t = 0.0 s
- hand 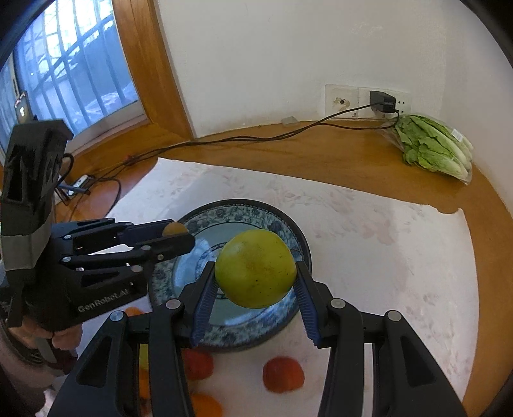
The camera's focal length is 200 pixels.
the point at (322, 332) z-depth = 6.1 cm.
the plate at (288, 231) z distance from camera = 21.0 cm.
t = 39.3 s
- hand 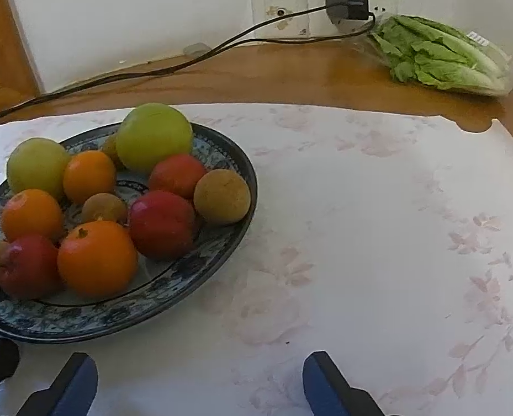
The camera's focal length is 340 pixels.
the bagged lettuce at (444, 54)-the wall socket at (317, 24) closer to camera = The bagged lettuce.
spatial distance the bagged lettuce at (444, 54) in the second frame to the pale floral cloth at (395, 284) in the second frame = 35.2 cm.
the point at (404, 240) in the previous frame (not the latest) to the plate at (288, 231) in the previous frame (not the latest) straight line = 14.4 cm.
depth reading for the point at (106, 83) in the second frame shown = 40.0 cm.
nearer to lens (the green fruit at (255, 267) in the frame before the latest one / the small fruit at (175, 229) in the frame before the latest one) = The green fruit.
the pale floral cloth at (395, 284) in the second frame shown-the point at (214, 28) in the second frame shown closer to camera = The pale floral cloth at (395, 284) in the second frame shown.
